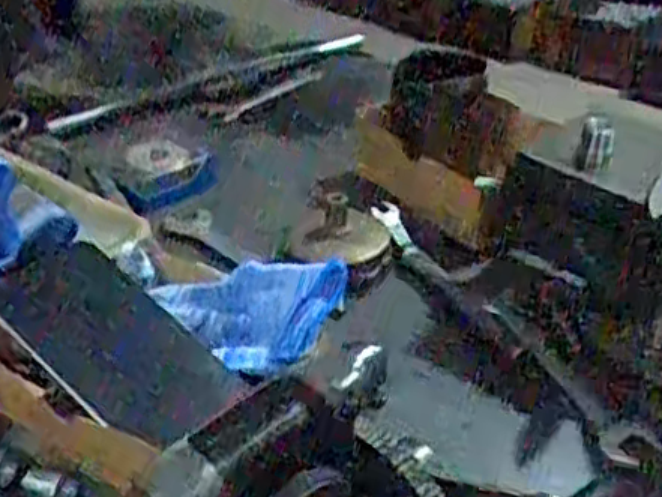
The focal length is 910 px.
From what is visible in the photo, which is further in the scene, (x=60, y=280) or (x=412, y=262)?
(x=412, y=262)

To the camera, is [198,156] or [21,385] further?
[198,156]

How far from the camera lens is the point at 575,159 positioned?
527 mm

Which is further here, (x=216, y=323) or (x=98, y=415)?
(x=216, y=323)

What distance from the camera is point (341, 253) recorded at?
2.180 feet

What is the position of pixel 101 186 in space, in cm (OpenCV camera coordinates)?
(-19.0, -5.1, 75.6)

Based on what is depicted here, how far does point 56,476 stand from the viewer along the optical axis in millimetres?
476

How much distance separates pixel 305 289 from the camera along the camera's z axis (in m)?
0.530

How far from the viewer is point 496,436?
1.752ft

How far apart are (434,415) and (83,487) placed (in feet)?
0.662

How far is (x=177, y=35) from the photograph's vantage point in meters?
0.800

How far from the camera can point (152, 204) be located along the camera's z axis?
2.363 ft

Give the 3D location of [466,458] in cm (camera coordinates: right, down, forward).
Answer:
(7.9, 12.2, 53.4)

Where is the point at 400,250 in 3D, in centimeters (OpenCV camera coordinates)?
(5.0, 0.1, 66.2)

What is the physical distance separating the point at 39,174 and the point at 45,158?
149 millimetres

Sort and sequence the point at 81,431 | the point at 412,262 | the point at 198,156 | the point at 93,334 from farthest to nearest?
the point at 198,156 → the point at 412,262 → the point at 93,334 → the point at 81,431

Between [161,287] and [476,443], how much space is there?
0.703 ft

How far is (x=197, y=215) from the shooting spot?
71.0 centimetres

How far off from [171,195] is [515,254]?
27.2 centimetres

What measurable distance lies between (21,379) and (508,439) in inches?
10.77

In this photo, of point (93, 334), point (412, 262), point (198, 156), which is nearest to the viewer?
point (93, 334)

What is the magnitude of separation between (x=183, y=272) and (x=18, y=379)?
13.5cm

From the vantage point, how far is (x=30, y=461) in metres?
0.484
